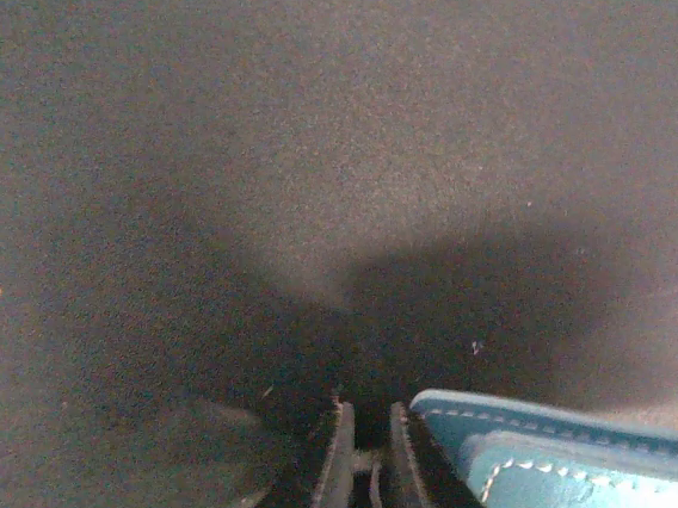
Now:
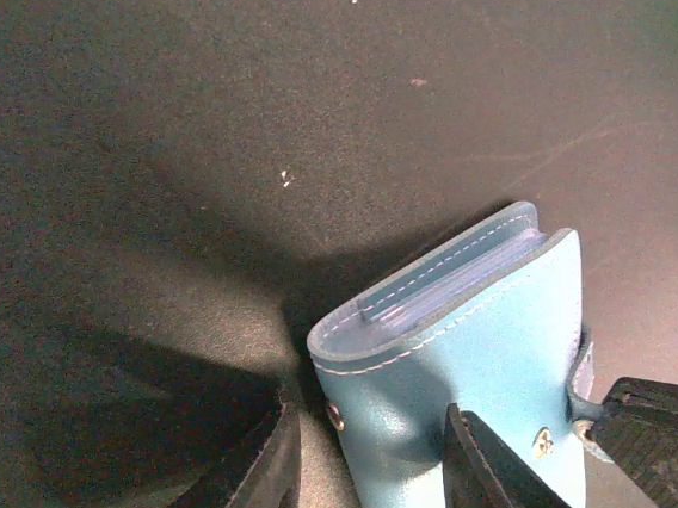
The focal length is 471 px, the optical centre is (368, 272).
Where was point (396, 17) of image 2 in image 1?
[549, 200]
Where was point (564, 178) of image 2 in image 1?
out of view
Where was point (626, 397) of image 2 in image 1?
out of view
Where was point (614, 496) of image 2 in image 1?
out of view
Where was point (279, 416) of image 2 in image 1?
on the gripper
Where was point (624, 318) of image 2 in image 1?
out of view
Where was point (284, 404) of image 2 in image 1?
on the gripper
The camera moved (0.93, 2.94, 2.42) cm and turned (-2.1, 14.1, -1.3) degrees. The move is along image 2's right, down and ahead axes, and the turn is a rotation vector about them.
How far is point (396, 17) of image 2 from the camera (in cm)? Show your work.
In image 1: (549, 200)
Lens distortion: small
Corrected for the turn = (549, 200) rotated by (2.1, -14.1, 1.3) degrees = (427, 190)
Disparity in y = 190 - 17 = 173 px
Pixels from centre = 190 - 272 = -82 px
Depth = (focal length * move down - pixels from centre * move ahead) / disparity = (471 * 2.94 - (-82) * 2.42) / 173 = (1384.74 - (-198.44)) / 173 = 1583.18 / 173 = 9.2 cm
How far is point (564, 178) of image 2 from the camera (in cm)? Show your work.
In image 1: out of view, so can't triangulate
Estimated depth: about 13.5 cm
